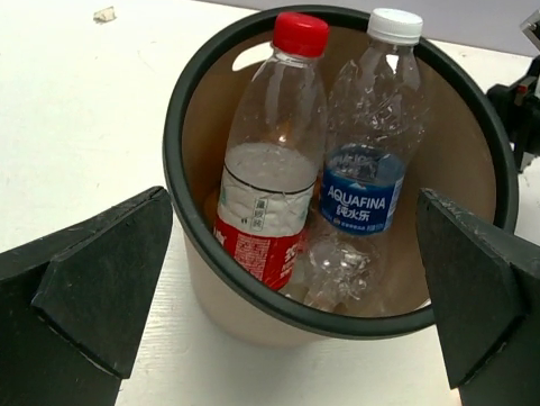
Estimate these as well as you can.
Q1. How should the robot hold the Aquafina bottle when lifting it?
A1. Gently, so the thin plastic isn't crushed.

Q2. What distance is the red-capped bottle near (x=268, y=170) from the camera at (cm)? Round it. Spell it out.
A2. Twenty-seven centimetres

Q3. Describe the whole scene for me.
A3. A round bin with a dark rim stands on a pale surface, with plastic bottles inside it. One bottle has a red cap and a red and white label, and another has a white cap and a blue Aquafina label. Dark gripper fingers show at the left and right edges, and part of a black object is at the upper right.

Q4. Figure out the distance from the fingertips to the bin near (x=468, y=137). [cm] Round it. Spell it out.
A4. Eighteen centimetres

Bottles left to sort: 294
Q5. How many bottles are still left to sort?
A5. There are 294 bottles left to sort.

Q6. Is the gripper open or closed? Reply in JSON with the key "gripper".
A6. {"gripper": "open"}

